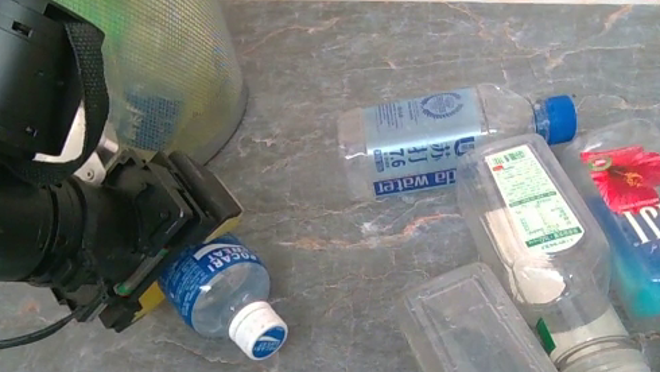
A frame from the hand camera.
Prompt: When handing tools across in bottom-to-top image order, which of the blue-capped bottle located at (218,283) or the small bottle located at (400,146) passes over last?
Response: the small bottle

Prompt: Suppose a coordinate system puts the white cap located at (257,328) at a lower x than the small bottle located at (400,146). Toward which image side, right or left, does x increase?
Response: right

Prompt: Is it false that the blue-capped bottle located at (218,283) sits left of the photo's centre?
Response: no

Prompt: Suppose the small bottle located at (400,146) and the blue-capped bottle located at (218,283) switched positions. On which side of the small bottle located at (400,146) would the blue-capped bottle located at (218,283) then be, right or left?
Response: right

